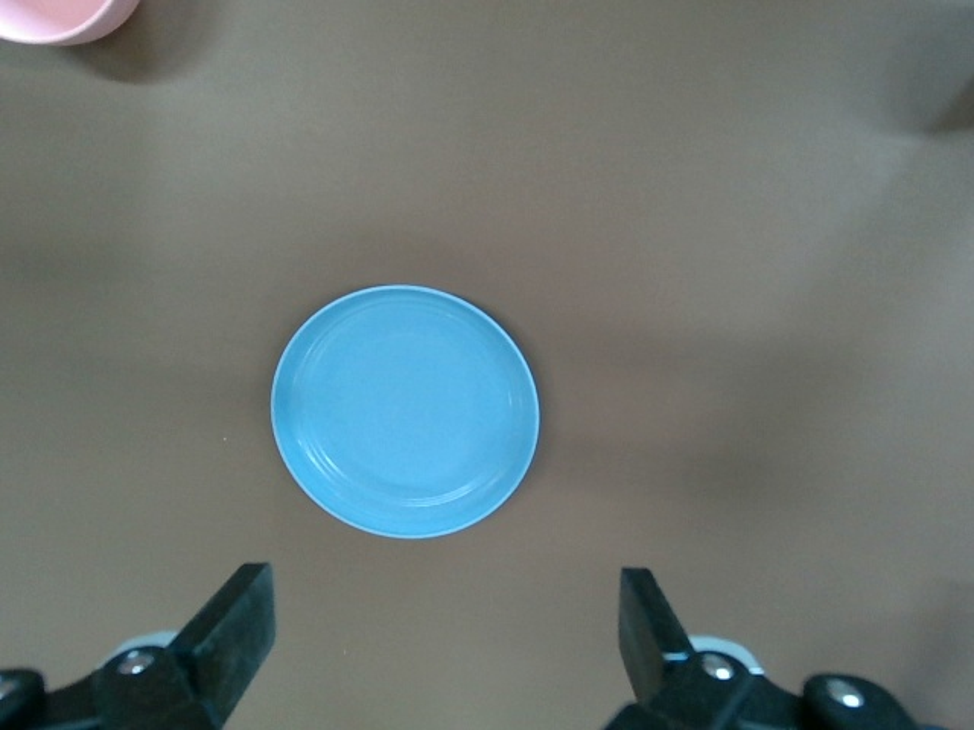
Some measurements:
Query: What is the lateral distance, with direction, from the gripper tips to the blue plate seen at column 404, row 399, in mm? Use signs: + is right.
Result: -53
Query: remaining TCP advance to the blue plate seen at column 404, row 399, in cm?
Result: 29.1
